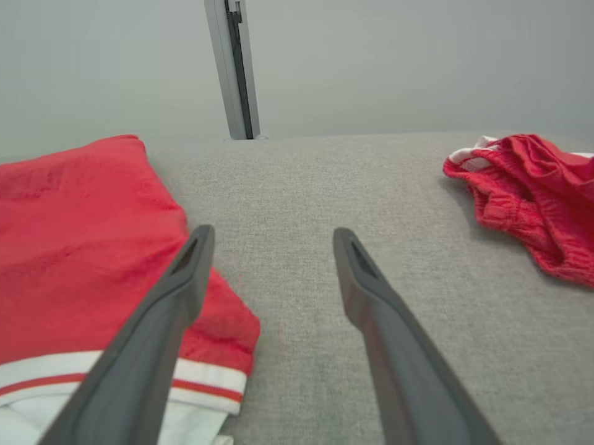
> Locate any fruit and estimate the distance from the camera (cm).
not visible
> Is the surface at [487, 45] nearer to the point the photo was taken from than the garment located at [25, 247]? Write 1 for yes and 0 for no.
0
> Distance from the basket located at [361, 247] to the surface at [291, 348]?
not found
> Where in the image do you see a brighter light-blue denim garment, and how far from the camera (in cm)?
not in frame
